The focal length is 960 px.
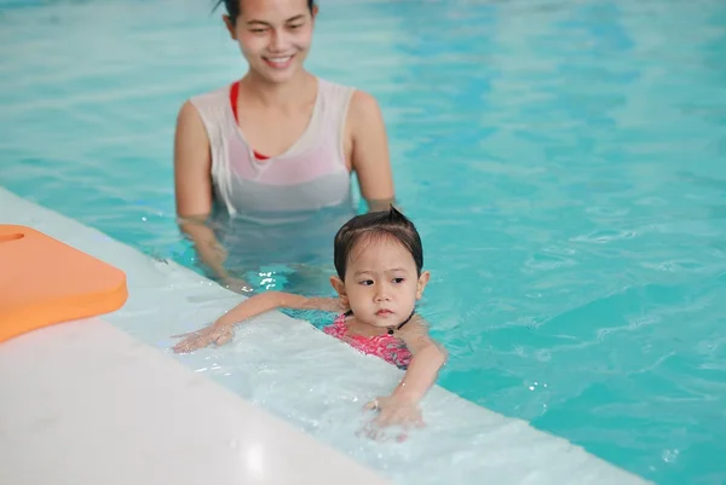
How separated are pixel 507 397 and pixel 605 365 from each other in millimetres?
349

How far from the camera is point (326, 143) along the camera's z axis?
341cm

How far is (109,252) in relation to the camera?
119 inches

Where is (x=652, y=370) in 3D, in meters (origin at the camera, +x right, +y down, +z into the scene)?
(0.84, 0.37, 2.78)

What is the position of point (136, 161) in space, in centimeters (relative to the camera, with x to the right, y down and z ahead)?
(-122, -44, 516)

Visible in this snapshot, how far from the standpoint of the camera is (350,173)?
11.5 feet

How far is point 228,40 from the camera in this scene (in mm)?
8383

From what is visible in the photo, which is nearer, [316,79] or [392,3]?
[316,79]

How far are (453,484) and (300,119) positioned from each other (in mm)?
1942

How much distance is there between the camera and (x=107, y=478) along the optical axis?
172 cm

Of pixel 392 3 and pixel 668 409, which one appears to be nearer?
pixel 668 409

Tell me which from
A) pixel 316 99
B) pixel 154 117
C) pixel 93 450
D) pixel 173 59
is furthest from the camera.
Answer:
pixel 173 59

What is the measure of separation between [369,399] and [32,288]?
2.84 feet

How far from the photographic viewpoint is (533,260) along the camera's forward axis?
3.66 metres

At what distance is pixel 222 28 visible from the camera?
351 inches

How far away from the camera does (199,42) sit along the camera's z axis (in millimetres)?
8234

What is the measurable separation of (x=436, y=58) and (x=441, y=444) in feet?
18.7

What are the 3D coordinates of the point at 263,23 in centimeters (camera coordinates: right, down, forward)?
(-32, -71, 311)

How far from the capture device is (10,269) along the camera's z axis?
2416mm

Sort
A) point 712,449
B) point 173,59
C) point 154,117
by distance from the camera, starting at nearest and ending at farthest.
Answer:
point 712,449 → point 154,117 → point 173,59

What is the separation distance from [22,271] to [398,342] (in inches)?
39.1

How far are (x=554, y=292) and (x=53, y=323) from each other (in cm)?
177

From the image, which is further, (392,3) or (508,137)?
(392,3)
